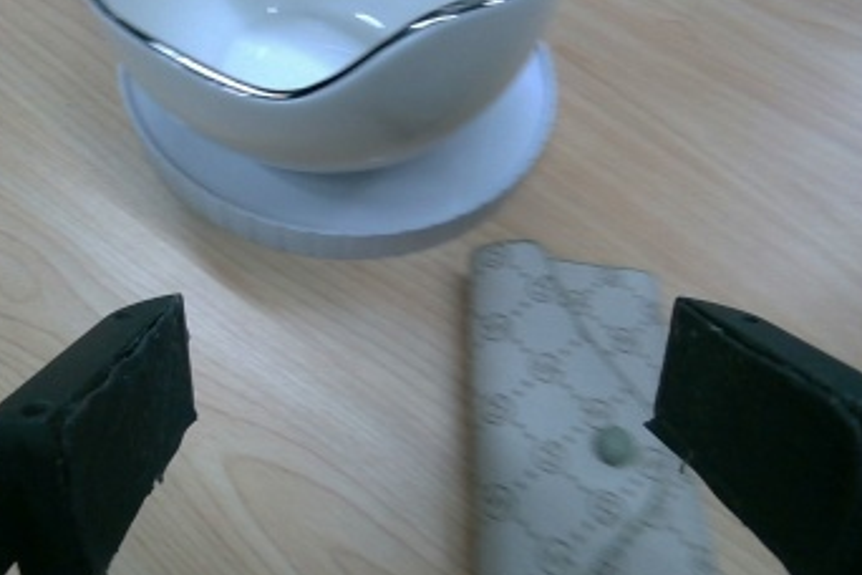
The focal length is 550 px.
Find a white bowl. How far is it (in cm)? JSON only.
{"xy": [281, 59], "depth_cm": 22.1}
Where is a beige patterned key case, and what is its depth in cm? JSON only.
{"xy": [593, 520], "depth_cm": 13.5}
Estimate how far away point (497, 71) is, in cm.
13.7
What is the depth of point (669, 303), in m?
0.196
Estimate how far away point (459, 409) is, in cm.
17.0
